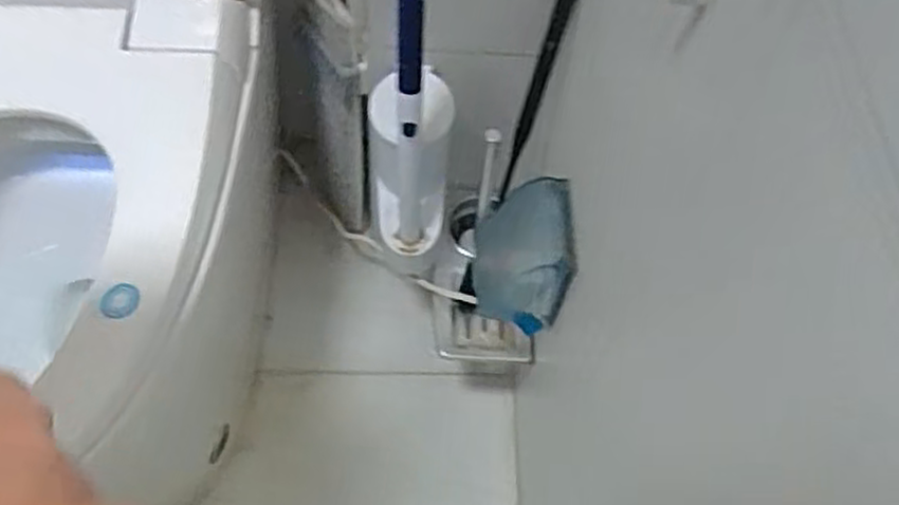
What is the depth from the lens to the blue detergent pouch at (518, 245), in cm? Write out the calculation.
Edge pixels: (532, 179), (532, 334)
Real size parallel to the image plane ≈ 15.4 cm
Size in pixels = 334 − 179 = 155 px
Focal length ≈ 810 px
Distance from the camera = focal length × real size ÷ size in pixels = 810 × 15.4 ÷ 155 = 80.5 cm
